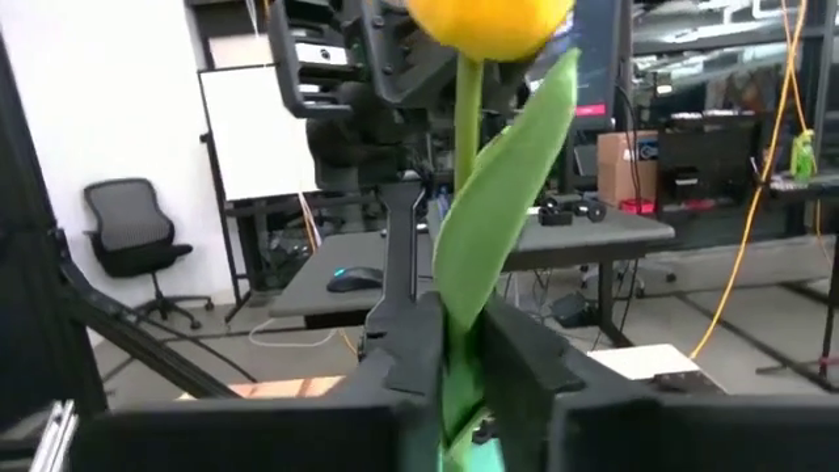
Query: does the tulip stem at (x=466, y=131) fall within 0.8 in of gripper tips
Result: No
